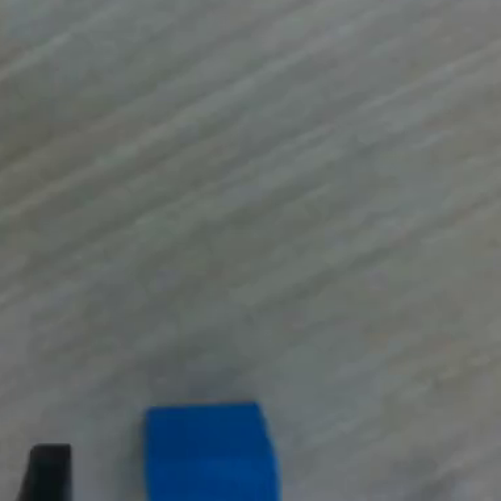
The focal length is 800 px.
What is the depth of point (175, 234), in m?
0.173
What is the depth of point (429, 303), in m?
0.174
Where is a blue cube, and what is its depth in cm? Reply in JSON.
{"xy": [211, 453], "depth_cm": 15.6}
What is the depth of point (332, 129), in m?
0.169
